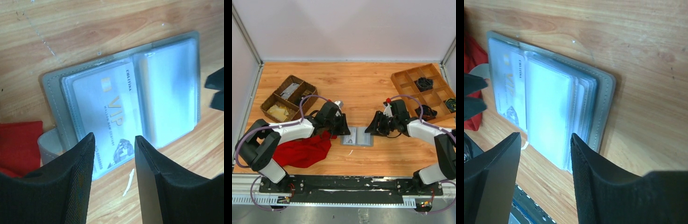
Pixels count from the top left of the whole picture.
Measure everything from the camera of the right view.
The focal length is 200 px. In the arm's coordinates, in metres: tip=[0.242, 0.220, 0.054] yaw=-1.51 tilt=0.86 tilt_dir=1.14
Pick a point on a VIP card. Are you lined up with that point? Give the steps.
VIP card: at (512, 88)
Where the gripper would land if lowered straight down: (565, 125)
Gap right in the picture ≈ -0.079 m
Gap up in the picture ≈ 0.008 m
Picture right, in the arm's axes = (cos(yaw), sin(yaw)) = (cos(-1.51), sin(-1.51)) = (0.061, -0.998)
Picture up, in the arm's axes = (-sin(yaw), cos(yaw)) = (0.998, 0.061)
Move = gap right * picture right + gap up * picture up = -0.079 * (0.061, -0.998) + 0.008 * (0.998, 0.061) = (0.003, 0.079) m
Target = tip + move = (0.242, 0.220) + (0.003, 0.079) = (0.245, 0.299) m
Length of the move = sqrt(0.003^2 + 0.079^2) = 0.079 m
Lined up (within 0.02 m)? 0.079 >= 0.02, so no
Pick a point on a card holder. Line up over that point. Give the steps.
Card holder: at (605, 93)
Where the gripper would land if lowered straight down: (565, 125)
Gap right in the picture ≈ 0.028 m
Gap up in the picture ≈ 0.034 m
Picture right, in the arm's axes = (cos(yaw), sin(yaw)) = (cos(-1.51), sin(-1.51)) = (0.061, -0.998)
Picture up, in the arm's axes = (-sin(yaw), cos(yaw)) = (0.998, 0.061)
Move = gap right * picture right + gap up * picture up = 0.028 * (0.061, -0.998) + 0.034 * (0.998, 0.061) = (0.036, -0.026) m
Target = tip + move = (0.242, 0.220) + (0.036, -0.026) = (0.278, 0.194) m
Length of the move = sqrt(0.036^2 + (-0.026)^2) = 0.044 m
Lined up before moving (within 0.02 m)? 0.044 >= 0.02, so no
